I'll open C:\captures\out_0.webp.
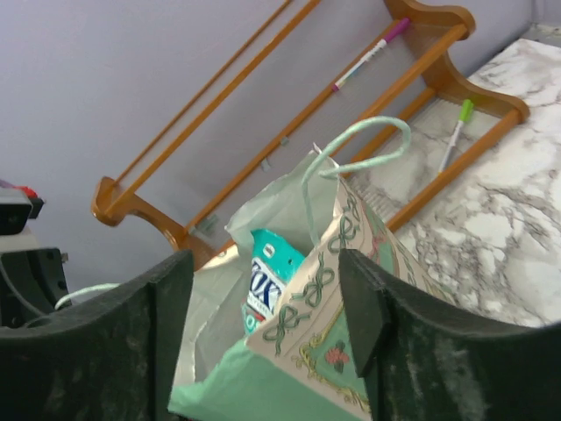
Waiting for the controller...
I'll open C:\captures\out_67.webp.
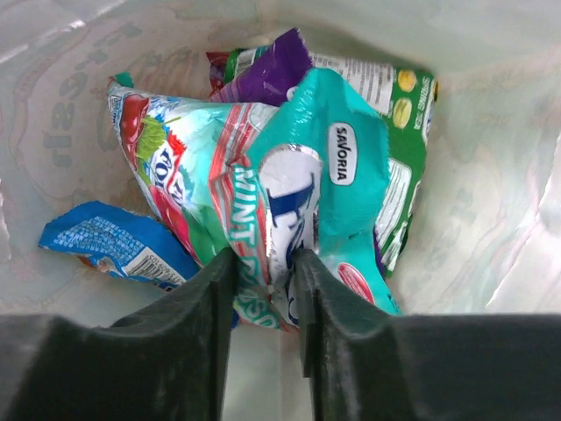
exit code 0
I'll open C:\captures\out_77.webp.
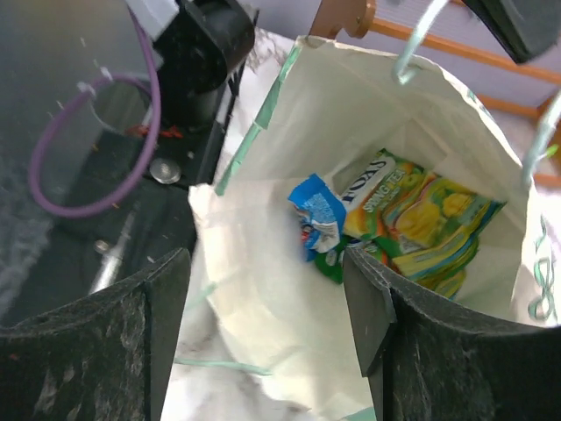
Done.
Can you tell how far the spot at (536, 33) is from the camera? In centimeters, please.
12.7 centimeters
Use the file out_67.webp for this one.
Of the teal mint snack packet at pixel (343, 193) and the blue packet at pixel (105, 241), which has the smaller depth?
the teal mint snack packet
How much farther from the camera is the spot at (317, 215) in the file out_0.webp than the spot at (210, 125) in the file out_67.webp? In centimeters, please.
15.5 centimeters
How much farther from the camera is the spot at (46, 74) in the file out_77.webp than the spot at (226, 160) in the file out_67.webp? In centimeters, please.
25.3 centimeters
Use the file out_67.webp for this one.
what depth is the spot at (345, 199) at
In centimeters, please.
13.5 centimeters
